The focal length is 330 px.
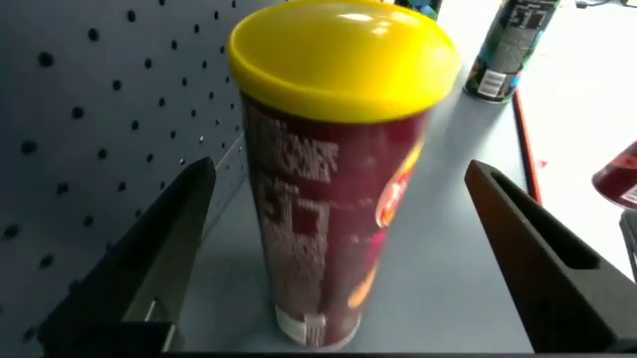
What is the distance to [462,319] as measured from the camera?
0.798ft

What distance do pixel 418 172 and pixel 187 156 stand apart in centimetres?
23.2

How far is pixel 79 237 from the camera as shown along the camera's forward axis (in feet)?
0.561

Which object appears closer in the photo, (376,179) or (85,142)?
(376,179)

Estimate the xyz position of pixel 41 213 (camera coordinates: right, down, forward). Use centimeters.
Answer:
(-12.5, 1.3, 14.9)

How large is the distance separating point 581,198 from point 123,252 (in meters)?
0.400

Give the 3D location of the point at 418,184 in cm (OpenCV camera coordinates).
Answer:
(10.6, -0.1, 33.8)

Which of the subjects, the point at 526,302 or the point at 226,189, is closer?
the point at 526,302

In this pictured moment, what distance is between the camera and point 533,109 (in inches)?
17.30

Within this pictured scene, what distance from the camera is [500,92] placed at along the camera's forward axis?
432mm

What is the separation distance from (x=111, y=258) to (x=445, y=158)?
349 millimetres

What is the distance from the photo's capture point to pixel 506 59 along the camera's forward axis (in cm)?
40.6

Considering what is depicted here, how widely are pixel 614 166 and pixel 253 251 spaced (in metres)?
0.349

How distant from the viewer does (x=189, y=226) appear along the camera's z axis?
0.337ft

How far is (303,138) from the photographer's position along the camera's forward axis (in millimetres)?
92

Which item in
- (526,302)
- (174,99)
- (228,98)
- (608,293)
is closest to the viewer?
(608,293)

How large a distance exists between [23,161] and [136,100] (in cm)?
6.6

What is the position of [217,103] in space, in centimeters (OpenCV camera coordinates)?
(-8.1, -6.7, 26.9)

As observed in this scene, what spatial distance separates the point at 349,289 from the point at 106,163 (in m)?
0.145

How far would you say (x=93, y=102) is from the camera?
16.0 centimetres

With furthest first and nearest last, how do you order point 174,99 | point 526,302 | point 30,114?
1. point 174,99
2. point 30,114
3. point 526,302

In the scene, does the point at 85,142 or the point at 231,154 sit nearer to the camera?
the point at 85,142

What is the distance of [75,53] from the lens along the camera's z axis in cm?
14.6
